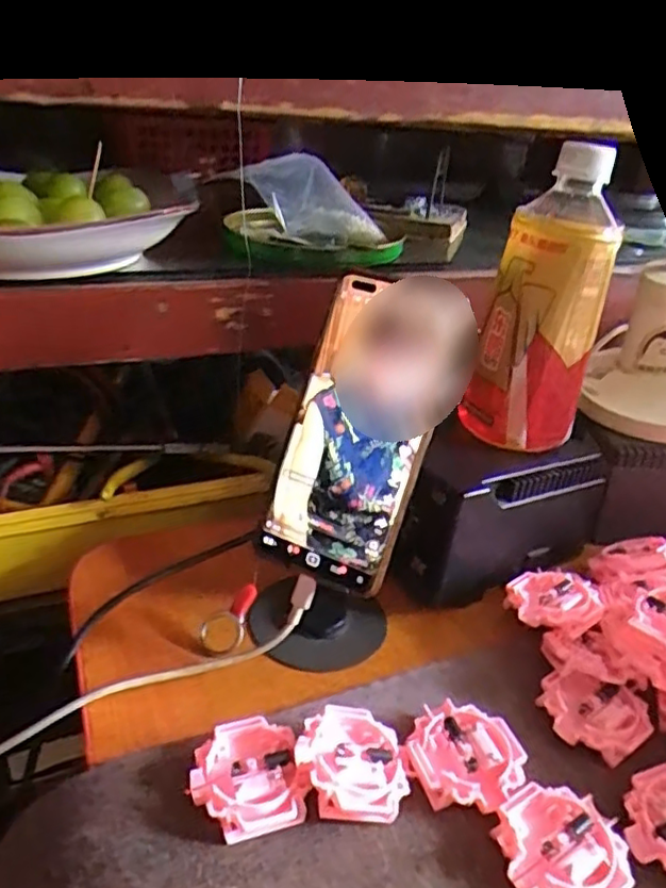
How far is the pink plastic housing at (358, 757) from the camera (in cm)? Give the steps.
Endpoints: (352, 707), (352, 822)
Actual span ≈ 5.3 cm
Span in pixels = 822 − 707 = 115 px
Focal length ≈ 680 px
Depth = focal length × actual span ÷ span in pixels = 680 × 5.3 ÷ 115 = 31.3 cm
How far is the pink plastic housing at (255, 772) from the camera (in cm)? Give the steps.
Endpoints: (228, 722), (261, 836)
Actual span ≈ 5.3 cm
Span in pixels = √((261 − 228)² + (836 − 722)²) = 119 px
Depth = focal length × actual span ÷ span in pixels = 680 × 5.3 ÷ 119 = 30.3 cm
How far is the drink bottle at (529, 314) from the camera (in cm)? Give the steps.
Endpoints: (593, 143), (506, 449)
Actual span ≈ 20.0 cm
Span in pixels = √((593 − 506)² + (449 − 143)²) = 318 px
Depth = focal length × actual span ÷ span in pixels = 680 × 20.0 ÷ 318 = 42.8 cm
